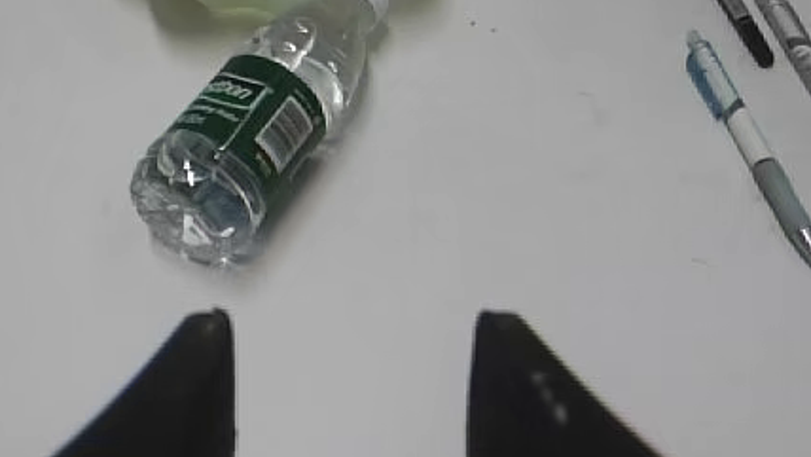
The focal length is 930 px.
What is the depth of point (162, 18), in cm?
53.0
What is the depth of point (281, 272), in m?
0.41
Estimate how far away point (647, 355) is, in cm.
38.0
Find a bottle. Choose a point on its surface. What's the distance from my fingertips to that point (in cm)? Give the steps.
Where the fingertips would meet: at (350, 402), depth: about 12.0 cm
Bottle: at (260, 126), depth: about 39.2 cm
Ahead = object depth - fingertip depth = 39.2 - 12.0 = 27.2 cm
Right of the fingertips: about -3.2 cm
Down from the fingertips: about -3.6 cm
Straight-line distance = sqrt(ahead^2 + right^2 + down^2) = sqrt(27.2^2 + (-3.2)^2 + (-3.6)^2) = 27.6 cm
